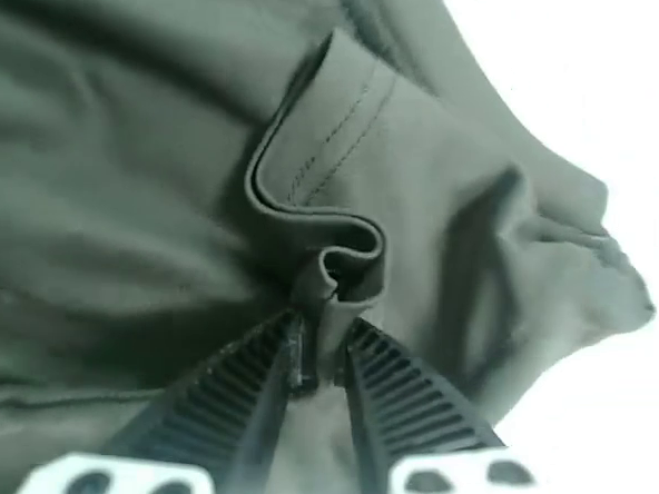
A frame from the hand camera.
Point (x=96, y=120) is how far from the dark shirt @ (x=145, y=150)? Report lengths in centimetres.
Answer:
1.3
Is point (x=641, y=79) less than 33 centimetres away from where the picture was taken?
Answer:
yes
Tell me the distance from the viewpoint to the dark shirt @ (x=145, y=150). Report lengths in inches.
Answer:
5.1
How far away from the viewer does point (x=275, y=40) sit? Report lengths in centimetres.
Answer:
12.5
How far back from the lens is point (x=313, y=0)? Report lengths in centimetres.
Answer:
12.7
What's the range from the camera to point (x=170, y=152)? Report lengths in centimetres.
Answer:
12.9
